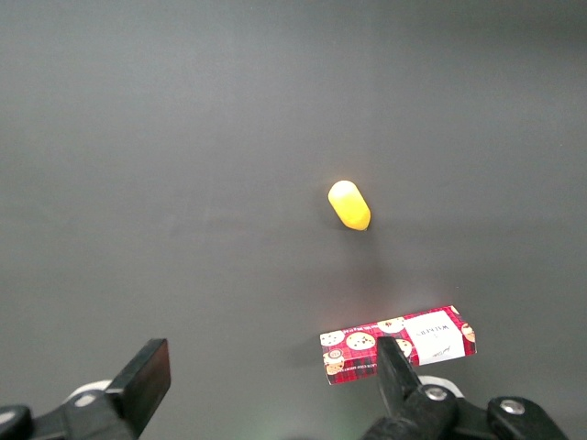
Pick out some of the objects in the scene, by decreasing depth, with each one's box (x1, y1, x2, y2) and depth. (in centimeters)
- red patterned box: [320, 305, 476, 384]; 56.1 cm
- yellow plastic capsule: [328, 181, 371, 231]; 53.8 cm

